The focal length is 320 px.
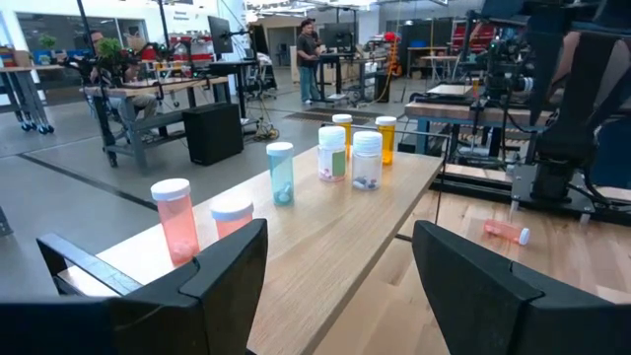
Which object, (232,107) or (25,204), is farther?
(232,107)

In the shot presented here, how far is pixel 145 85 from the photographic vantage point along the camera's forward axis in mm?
3077

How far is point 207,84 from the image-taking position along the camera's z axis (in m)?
3.430

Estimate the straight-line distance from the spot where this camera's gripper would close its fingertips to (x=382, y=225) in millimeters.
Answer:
190

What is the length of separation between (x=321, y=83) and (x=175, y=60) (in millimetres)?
2592

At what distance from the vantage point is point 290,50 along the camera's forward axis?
5.501 m

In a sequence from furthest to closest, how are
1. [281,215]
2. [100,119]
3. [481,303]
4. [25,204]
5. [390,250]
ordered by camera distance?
1. [100,119]
2. [25,204]
3. [390,250]
4. [281,215]
5. [481,303]

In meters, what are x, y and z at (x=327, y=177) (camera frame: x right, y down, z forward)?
(0.012, -0.004, 0.388)

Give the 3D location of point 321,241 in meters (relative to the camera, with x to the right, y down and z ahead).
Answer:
(0.004, 0.051, 0.270)

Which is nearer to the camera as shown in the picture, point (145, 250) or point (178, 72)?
point (145, 250)

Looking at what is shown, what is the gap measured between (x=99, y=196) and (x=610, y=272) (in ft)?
10.589

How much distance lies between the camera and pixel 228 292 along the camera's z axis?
6.9 centimetres

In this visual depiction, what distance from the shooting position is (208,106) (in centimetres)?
338.6

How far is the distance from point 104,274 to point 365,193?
0.816 feet

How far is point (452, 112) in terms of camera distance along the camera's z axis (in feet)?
5.177

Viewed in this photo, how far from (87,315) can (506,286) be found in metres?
0.070

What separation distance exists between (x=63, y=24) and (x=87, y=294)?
587.4cm

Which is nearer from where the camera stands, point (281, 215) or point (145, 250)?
point (145, 250)

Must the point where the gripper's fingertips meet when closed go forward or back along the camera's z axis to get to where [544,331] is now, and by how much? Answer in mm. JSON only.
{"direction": "back", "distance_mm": 55}

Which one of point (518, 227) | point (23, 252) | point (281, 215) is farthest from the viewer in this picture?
point (23, 252)

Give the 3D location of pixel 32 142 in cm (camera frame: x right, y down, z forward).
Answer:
(-383.0, -50.5, 423.8)

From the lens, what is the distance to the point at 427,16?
16.588 ft

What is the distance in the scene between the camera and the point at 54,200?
2.660 m

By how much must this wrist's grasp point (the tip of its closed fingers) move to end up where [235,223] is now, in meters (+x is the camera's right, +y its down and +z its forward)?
(-0.065, 0.010, 0.103)

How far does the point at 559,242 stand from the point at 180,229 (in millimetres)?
557

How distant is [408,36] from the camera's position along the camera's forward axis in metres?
5.100

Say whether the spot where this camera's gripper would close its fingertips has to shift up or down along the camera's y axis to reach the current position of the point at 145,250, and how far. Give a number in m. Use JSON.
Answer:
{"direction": "down", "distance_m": 0.040}
